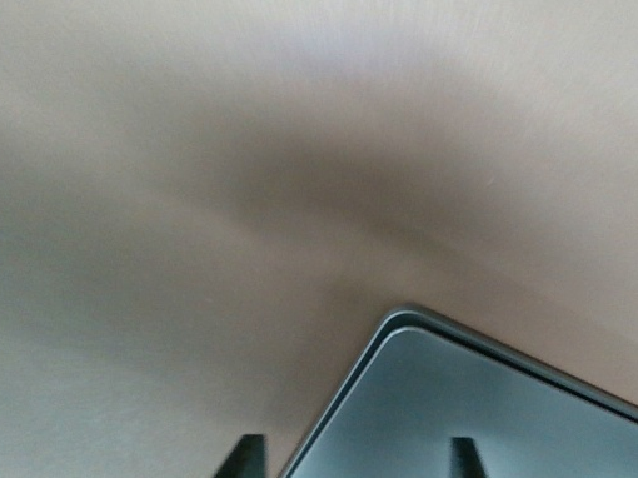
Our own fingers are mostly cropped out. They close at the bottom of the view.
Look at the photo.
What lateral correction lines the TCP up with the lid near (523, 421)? 0.066 m to the right.
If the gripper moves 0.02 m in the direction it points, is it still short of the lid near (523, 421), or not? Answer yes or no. Yes.
